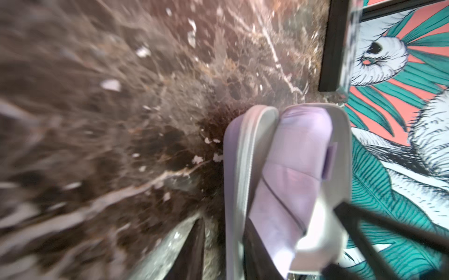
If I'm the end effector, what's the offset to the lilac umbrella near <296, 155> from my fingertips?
Right by 5.7 cm, up by 2.2 cm and forward by 3.7 cm.
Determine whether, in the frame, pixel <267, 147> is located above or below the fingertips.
Above.
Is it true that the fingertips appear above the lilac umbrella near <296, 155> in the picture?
No.
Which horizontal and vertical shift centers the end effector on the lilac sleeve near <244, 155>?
Right by 1.2 cm and up by 4.3 cm.
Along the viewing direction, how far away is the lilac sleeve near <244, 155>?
8.1 cm.
